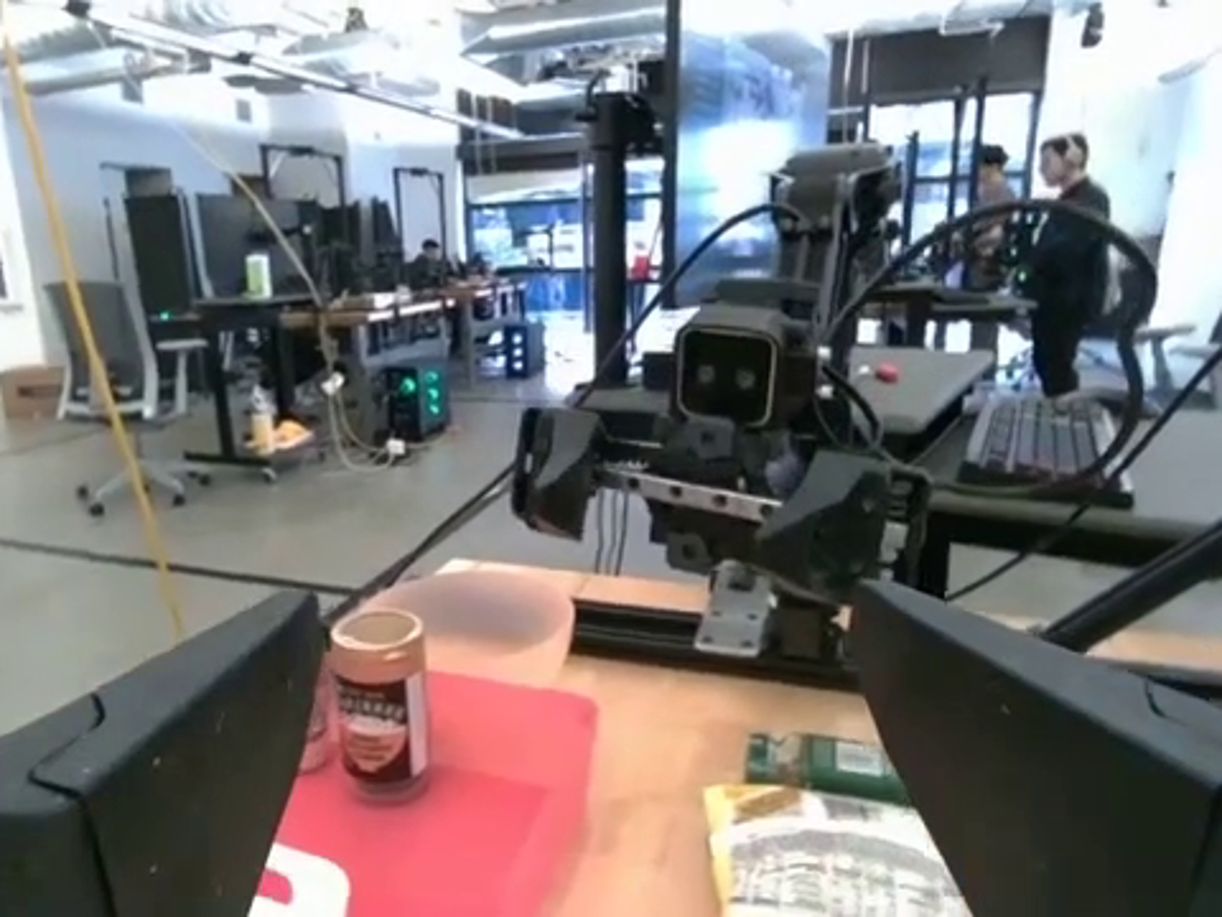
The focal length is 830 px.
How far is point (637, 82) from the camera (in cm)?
110.2
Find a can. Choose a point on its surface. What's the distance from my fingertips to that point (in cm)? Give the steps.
Where the fingertips would meet: at (579, 610), depth ≈ 11.0 cm
Can: at (380, 661), depth ≈ 50.2 cm
Ahead = object depth − fingertip depth = 50.2 − 11.0 = 39.2 cm
Right of the fingertips ≈ -8.5 cm
Down from the fingertips ≈ 9.9 cm
Total distance = √(ahead² + right² + down²) = √(39.2² + (-8.5)² + 9.9²) = 41.3 cm
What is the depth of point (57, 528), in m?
3.72
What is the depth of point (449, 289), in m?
5.42
